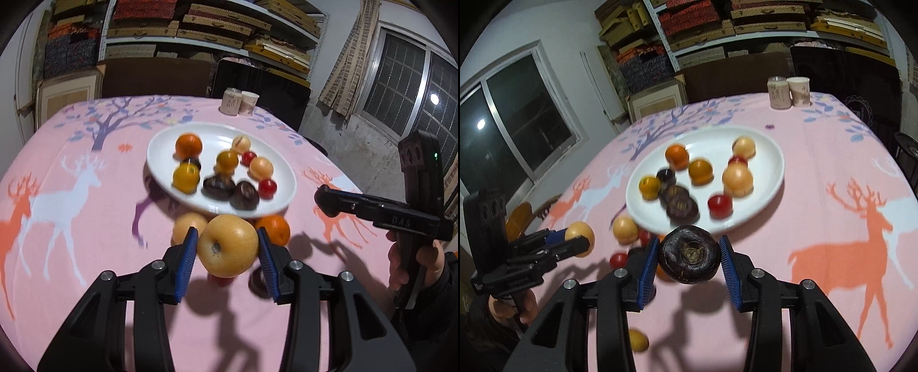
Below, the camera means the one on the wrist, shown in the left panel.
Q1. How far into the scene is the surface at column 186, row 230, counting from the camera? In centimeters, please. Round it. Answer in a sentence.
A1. The surface at column 186, row 230 is at a depth of 17 cm.

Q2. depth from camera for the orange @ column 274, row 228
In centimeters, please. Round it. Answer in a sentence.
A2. The camera sees the orange @ column 274, row 228 at a depth of 19 cm.

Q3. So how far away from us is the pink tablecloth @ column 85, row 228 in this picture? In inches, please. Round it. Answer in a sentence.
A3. The pink tablecloth @ column 85, row 228 sits 6 in from the camera.

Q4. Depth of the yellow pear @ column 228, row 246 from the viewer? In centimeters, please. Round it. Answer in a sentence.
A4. The yellow pear @ column 228, row 246 is at a depth of 10 cm.

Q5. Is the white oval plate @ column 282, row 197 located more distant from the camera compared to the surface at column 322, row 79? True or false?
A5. False

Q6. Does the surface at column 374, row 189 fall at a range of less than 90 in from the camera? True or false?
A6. True

